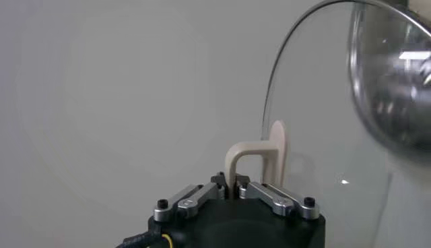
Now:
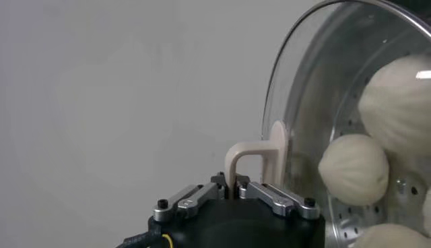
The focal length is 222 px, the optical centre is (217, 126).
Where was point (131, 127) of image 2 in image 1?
[186, 31]
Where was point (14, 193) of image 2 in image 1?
[87, 103]
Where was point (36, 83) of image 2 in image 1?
out of view
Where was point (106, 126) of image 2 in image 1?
[162, 32]
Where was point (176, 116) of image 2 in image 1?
[231, 16]
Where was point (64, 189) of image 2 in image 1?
[127, 98]
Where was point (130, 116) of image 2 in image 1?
[184, 20]
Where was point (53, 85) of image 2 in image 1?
out of view
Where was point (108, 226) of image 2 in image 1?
[167, 132]
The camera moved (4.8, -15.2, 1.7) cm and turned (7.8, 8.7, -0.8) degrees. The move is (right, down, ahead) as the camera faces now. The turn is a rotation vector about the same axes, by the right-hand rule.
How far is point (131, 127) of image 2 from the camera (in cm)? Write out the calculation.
In image 1: (186, 31)
Lens distortion: small
Without the rotation = (186, 31) rotated by (-7.8, -8.7, 0.8) degrees = (154, 62)
Parallax in y = 62 - 127 = -65 px
Pixels from centre = 62 - 126 = -64 px
Depth = (focal length * move down - pixels from centre * move ahead) / parallax = (222 * (-15.2) - (-64) * 1.7) / (-65) = (-3374.4 - (-108.8)) / (-65) = -3265.6 / (-65) = 50.2 cm
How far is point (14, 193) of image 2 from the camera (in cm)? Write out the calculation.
In image 1: (87, 103)
Lens distortion: small
Without the rotation = (87, 103) rotated by (-7.8, -8.7, 0.8) degrees = (38, 130)
Parallax in y = 130 - 193 = -63 px
Pixels from centre = 130 - 126 = 4 px
Depth = (focal length * move down - pixels from centre * move ahead) / parallax = (222 * (-15.2) - 4 * 1.7) / (-63) = (-3374.4 - 6.8) / (-63) = -3381.2 / (-63) = 53.7 cm
